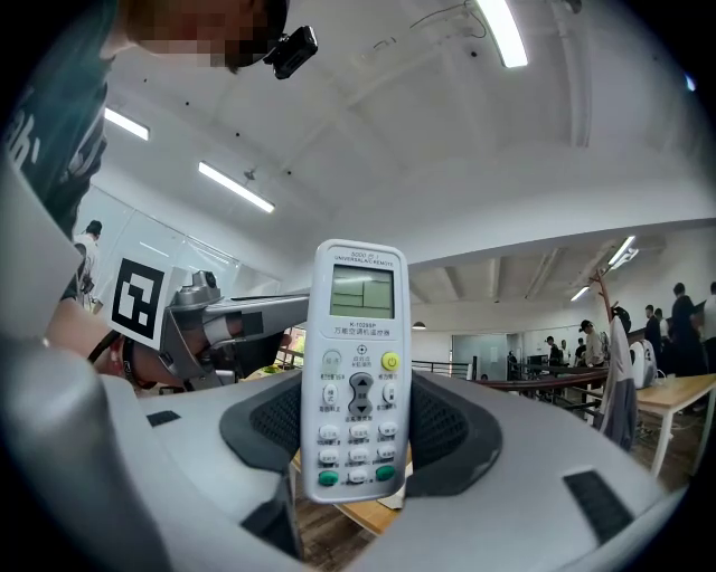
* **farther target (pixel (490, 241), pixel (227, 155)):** Pixel (227, 155)
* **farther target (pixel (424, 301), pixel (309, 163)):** Pixel (424, 301)
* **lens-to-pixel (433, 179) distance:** 206 cm
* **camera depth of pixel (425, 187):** 210 cm
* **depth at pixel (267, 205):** 210 cm
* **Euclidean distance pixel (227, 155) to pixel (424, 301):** 716 cm
